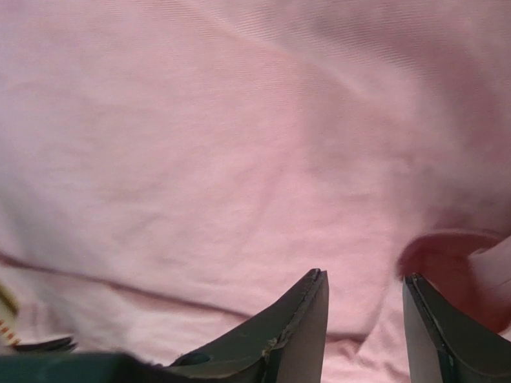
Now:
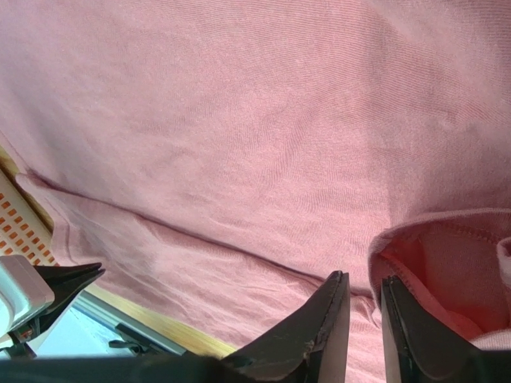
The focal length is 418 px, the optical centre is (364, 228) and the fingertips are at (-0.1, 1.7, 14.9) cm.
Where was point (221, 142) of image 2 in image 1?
[194, 203]
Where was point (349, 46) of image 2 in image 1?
[310, 106]
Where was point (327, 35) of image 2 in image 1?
[290, 98]
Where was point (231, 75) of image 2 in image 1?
[201, 140]
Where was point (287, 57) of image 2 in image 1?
[254, 120]
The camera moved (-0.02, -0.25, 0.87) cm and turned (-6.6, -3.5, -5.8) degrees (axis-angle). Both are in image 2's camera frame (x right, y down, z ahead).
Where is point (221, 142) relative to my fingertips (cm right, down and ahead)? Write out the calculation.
Same point in image 1: (194, 203)
Lens distortion: small
Without the rotation = (194, 203) rotated by (6.6, 3.5, 5.8) degrees = (226, 140)
Shift in x = 226 - 221 = 5 px, too small to triangulate
Depth ≈ 21.5 cm
Right of the camera = (x - centre x) × depth / focal length = (221 - 364) × 21.5 / 418 = -7.4 cm
Down from the camera = (y - centre y) × depth / focal length = (142 - 228) × 21.5 / 418 = -4.4 cm
From the fingertips = (right, down, depth) - fingertips = (-7.4, -4.4, 21.5) - (-0.1, 1.7, 14.9) = (-7.3, -6.1, 6.6) cm
Between the fingers? no
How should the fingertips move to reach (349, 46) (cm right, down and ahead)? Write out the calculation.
Same point in image 1: (310, 106)
Lens distortion: small
Without the rotation = (310, 106) rotated by (6.6, 3.5, 5.8) degrees = (350, 49)
Shift in y = 49 - 46 = 3 px, too small to triangulate
Depth ≈ 14.4 cm
Right of the camera = (x - centre x) × depth / focal length = (349 - 364) × 14.4 / 418 = -0.5 cm
Down from the camera = (y - centre y) × depth / focal length = (46 - 228) × 14.4 / 418 = -6.3 cm
From the fingertips = (right, down, depth) - fingertips = (-0.5, -6.3, 14.4) - (-0.1, 1.7, 14.9) = (-0.4, -8.0, -0.5) cm
Between the fingers? no
